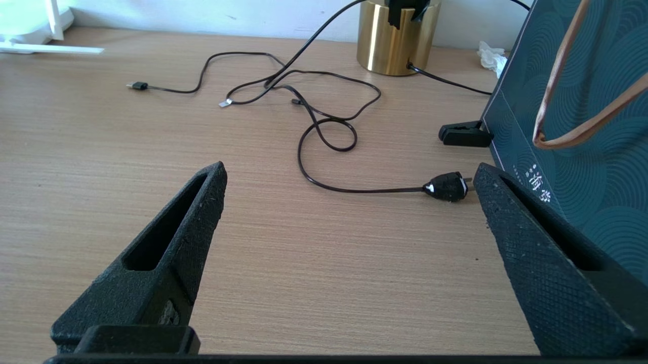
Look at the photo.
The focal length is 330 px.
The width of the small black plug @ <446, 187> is 2.8 cm.
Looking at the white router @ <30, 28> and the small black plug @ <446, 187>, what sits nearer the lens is the small black plug.
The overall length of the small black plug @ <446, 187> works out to 4.5 cm.
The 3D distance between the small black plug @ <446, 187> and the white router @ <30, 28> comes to 67.1 cm.
